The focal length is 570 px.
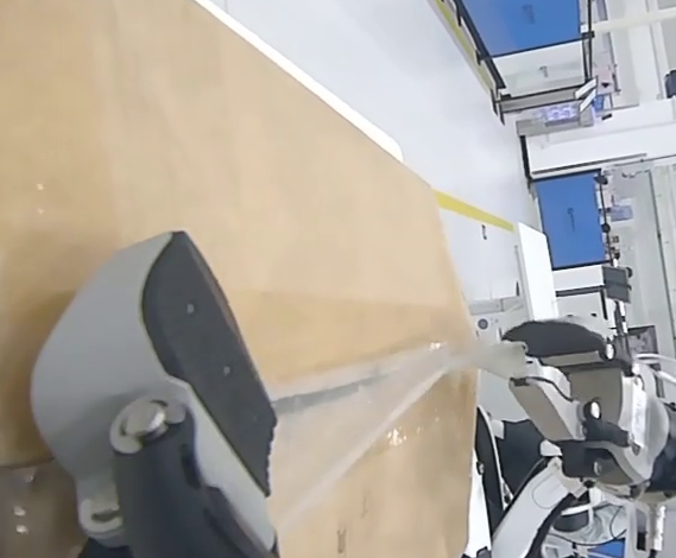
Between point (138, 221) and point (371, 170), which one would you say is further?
point (371, 170)

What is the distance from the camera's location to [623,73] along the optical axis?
544.2 cm

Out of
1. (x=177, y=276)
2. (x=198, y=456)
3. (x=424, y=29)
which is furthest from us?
(x=424, y=29)

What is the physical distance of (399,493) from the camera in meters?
0.261

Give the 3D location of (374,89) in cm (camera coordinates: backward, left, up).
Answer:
(-256.9, -15.9, 86.0)

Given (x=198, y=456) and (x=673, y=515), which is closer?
(x=198, y=456)

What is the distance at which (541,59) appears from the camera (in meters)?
4.629

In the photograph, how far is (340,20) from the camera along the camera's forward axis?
228.6cm

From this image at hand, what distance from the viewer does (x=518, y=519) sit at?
73.91 inches

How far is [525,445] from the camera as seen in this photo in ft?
6.934

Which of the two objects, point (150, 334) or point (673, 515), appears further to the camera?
point (673, 515)

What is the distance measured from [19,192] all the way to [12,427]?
4.1 centimetres

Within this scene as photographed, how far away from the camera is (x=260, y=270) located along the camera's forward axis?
0.595 feet

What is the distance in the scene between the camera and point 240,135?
18.4 cm

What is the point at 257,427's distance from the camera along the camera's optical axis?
3.99 inches

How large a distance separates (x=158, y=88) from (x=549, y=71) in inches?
212.97

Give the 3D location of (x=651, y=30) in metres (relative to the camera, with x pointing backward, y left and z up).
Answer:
(-5.243, -3.206, 2.620)

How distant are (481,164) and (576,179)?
6.354 feet

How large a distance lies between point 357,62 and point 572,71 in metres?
3.330

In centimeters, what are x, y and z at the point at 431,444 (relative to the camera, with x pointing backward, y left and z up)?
(-30.4, -4.9, -8.9)

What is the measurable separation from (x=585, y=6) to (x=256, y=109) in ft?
14.691

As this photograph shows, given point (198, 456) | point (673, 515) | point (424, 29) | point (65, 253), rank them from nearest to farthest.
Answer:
point (198, 456) < point (65, 253) < point (673, 515) < point (424, 29)

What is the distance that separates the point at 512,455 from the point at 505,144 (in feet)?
12.838
